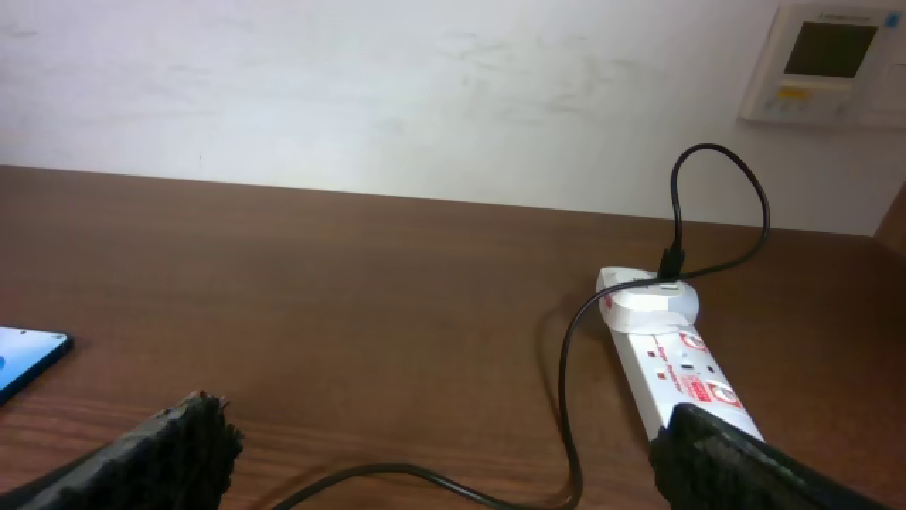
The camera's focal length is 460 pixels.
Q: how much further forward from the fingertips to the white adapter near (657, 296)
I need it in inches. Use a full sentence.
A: Measured along the approach axis, the fingertips are short of the white adapter near (657, 296) by 9.5in.
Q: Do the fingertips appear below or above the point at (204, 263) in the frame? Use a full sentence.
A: In the frame, the fingertips are below the point at (204, 263).
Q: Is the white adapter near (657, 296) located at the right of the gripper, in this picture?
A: yes
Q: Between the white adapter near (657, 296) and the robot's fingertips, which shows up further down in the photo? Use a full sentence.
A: In the photo, the robot's fingertips appear further down.
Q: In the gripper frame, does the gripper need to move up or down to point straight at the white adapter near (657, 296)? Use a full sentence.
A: In the end effector's frame, the vertical direction toward the white adapter near (657, 296) is down.
